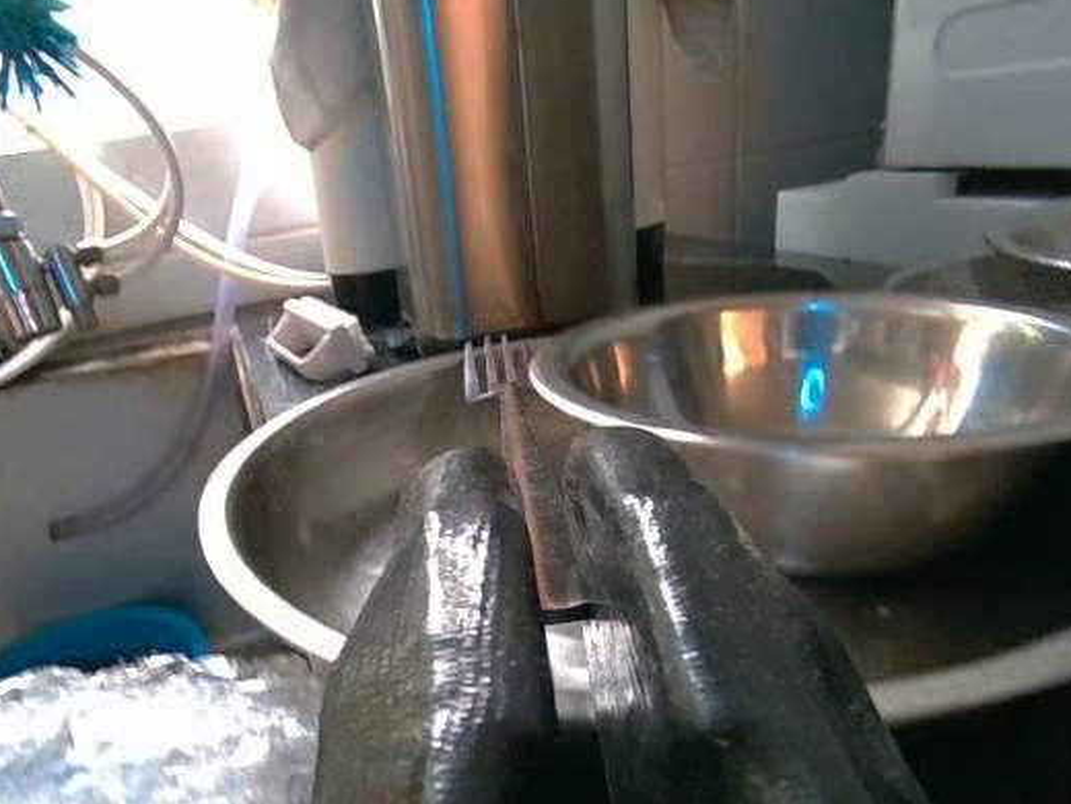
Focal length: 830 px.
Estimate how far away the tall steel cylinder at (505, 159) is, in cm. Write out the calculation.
Real span ~ 10.1 cm
Edges: (397, 163), (631, 156)
Apparent span = sqrt((631 - 397)**2 + (163 - 156)**2) = 234 px
Depth = focal length * real span / apparent span = 830 * 10.1 / 234 = 35.8 cm
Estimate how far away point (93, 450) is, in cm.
52.5
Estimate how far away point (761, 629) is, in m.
0.062
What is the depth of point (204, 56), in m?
0.517
